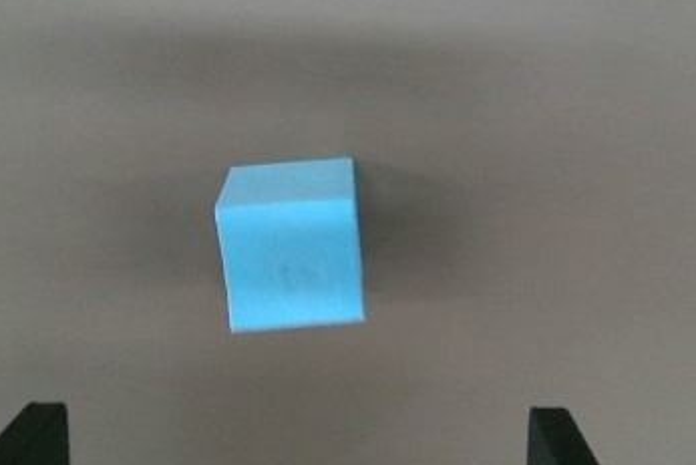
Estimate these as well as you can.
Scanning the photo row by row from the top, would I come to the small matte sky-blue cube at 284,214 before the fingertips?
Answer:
yes
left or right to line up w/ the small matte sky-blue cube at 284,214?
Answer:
left
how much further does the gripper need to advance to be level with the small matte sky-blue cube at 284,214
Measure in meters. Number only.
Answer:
0.177
